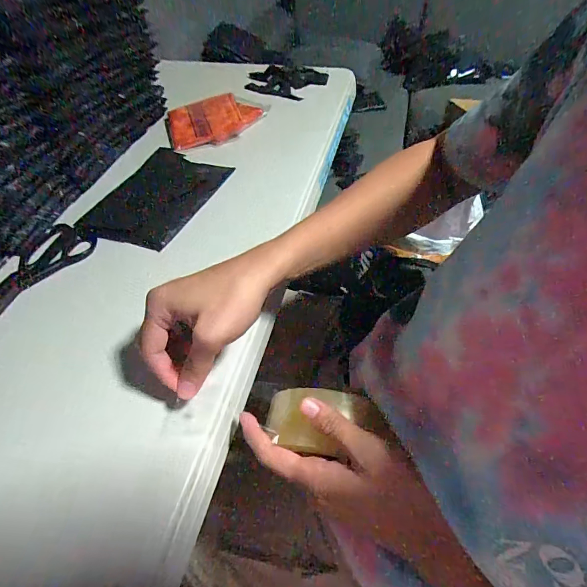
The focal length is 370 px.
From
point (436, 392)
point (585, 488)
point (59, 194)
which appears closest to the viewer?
point (585, 488)

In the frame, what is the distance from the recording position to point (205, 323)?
0.278 m

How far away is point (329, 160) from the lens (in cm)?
61.8

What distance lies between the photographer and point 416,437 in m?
0.262

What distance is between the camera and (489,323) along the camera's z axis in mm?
227

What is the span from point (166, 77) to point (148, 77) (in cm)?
4.0

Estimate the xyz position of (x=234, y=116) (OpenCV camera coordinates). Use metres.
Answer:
(-0.101, -0.303, 0.637)

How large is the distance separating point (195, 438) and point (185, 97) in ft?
2.124

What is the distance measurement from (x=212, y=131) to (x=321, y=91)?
0.899ft

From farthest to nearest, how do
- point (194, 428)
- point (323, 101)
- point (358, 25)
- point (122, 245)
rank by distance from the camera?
point (323, 101) > point (358, 25) > point (122, 245) > point (194, 428)

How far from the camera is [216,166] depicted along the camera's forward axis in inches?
22.59

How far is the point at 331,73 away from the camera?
0.770 m

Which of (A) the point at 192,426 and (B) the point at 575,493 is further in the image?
(A) the point at 192,426

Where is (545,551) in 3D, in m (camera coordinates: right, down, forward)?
(0.114, 0.117, 0.168)

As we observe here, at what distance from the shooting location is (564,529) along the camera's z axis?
0.164 metres

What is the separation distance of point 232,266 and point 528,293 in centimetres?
21.0

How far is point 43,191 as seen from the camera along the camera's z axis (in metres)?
0.496

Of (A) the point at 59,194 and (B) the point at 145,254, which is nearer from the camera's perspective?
(B) the point at 145,254

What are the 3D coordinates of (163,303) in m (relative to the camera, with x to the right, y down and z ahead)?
(-0.101, 0.008, 0.288)

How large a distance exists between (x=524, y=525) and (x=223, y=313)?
0.216 meters

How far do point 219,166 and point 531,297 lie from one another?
0.484m

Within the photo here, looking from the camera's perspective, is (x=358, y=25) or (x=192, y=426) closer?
(x=192, y=426)

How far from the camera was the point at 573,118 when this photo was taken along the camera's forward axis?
0.682 feet
